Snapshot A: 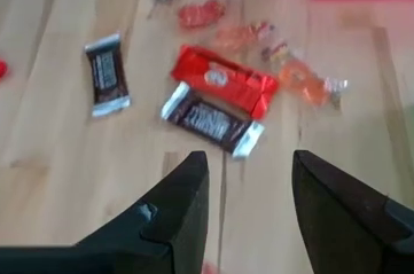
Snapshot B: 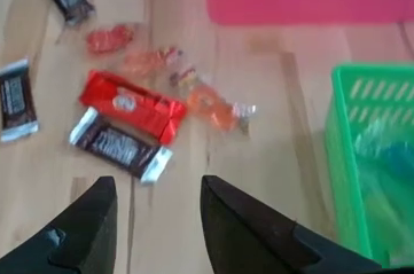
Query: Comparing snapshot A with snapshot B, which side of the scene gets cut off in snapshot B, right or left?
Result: left
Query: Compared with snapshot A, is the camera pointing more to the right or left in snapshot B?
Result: right
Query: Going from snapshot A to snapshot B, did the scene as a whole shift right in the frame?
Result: no
